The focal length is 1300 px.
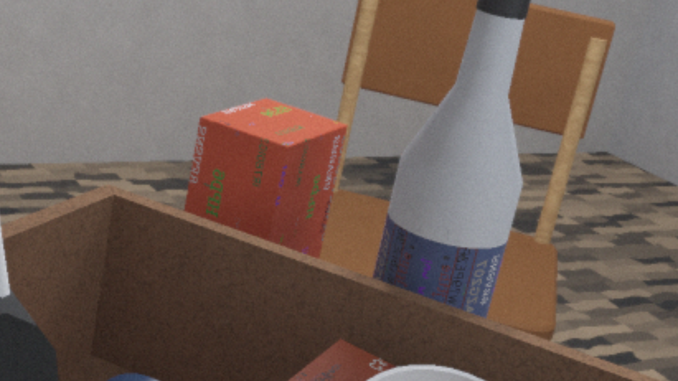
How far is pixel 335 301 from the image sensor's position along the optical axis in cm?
78.4

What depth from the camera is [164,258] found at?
826 mm

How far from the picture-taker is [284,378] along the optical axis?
31.89 inches

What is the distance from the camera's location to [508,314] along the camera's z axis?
75.88 inches

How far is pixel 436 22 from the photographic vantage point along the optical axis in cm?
219.9

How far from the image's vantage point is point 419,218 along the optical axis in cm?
78.0

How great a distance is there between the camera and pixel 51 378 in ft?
1.48
